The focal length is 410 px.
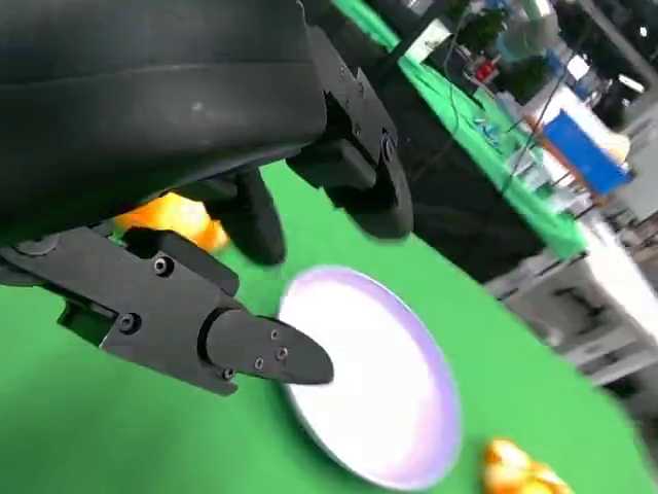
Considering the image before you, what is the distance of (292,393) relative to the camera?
276mm

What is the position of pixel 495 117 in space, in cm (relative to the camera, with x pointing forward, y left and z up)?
(117.3, -46.7, 38.2)

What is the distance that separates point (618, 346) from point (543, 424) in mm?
749

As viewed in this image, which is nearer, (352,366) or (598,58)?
(352,366)

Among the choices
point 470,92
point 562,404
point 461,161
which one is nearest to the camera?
point 562,404

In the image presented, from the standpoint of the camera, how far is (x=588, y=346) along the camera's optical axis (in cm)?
111.2

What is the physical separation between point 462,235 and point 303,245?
701mm

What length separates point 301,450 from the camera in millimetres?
278

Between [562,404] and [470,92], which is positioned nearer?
[562,404]

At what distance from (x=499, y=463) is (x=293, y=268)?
0.864 feet

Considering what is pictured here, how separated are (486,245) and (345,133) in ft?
3.240

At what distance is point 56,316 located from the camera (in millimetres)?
234

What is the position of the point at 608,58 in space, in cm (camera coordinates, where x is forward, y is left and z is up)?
(424.0, -290.0, 202.6)

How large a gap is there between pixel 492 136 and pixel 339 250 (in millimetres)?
743

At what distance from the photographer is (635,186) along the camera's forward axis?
123.9 centimetres

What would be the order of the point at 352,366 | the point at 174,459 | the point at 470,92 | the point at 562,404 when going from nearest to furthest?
the point at 174,459, the point at 352,366, the point at 562,404, the point at 470,92

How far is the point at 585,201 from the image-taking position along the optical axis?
1080 millimetres

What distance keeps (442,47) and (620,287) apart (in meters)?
0.813

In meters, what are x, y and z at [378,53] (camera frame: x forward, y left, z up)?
(0.810, -0.089, 0.394)

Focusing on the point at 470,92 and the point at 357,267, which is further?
the point at 470,92

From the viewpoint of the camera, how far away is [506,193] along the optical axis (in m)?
0.952

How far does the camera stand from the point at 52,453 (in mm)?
196

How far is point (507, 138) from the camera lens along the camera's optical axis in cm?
109.6
